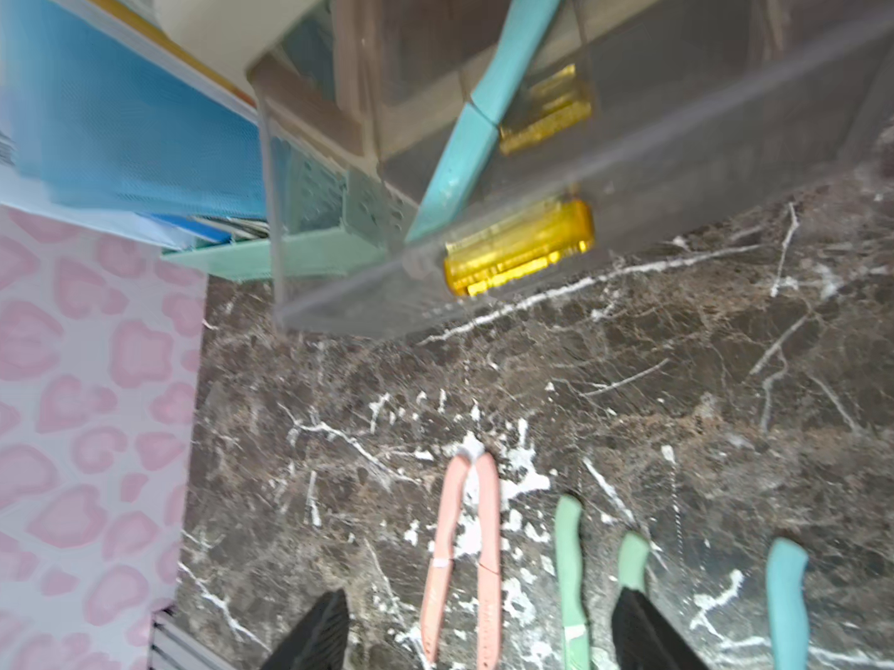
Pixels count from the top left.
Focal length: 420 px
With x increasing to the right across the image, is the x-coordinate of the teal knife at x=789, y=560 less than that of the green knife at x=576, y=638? no
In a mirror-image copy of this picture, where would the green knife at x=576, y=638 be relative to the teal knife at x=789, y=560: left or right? right
